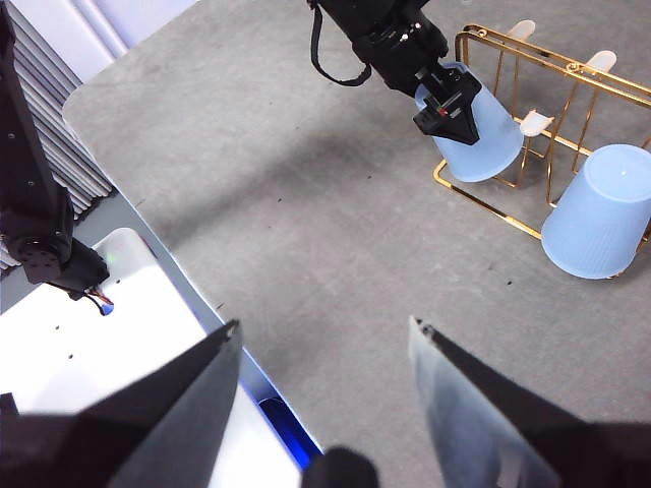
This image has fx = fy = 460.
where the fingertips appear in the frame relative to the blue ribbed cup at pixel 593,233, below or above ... below
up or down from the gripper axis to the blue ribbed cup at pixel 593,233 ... down
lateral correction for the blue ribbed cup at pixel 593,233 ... right
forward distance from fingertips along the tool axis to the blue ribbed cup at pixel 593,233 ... 252 millimetres
